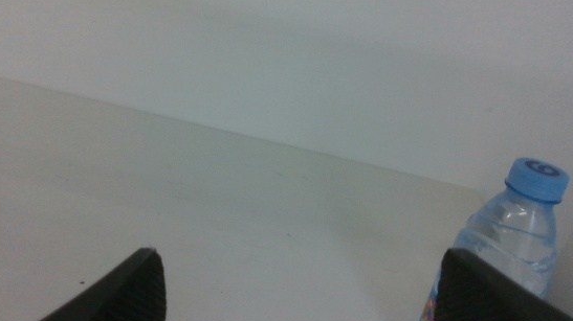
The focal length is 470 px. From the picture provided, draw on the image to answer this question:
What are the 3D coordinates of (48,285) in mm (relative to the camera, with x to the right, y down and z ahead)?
(-171, 91, 343)

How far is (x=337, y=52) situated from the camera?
600 millimetres

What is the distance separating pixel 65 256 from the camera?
375mm

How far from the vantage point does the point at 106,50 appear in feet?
2.127

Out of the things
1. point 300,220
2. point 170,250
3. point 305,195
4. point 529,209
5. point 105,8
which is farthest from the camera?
point 105,8

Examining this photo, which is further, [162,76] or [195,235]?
[162,76]

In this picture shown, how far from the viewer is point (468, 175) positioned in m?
0.646

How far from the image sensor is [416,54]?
1.924 feet

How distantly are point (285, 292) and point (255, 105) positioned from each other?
1.055 feet

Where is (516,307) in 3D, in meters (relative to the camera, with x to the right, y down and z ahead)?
(0.041, 0.026, 0.086)

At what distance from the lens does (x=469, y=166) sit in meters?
0.641

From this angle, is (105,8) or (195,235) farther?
(105,8)

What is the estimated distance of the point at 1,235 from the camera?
0.381m

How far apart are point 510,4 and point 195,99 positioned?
0.412 metres

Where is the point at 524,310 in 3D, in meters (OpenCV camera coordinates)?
(0.042, 0.027, 0.086)

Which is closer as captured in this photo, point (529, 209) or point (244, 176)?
point (529, 209)

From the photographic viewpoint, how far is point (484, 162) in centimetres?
63.5

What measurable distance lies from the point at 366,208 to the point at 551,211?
0.282 m

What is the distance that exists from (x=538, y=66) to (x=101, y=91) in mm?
577

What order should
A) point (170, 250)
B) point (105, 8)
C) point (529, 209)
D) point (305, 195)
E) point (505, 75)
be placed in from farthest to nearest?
1. point (105, 8)
2. point (505, 75)
3. point (305, 195)
4. point (170, 250)
5. point (529, 209)

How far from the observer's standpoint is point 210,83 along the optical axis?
0.645 m

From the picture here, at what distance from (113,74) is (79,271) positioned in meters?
0.372

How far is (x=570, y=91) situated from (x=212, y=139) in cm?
44.9
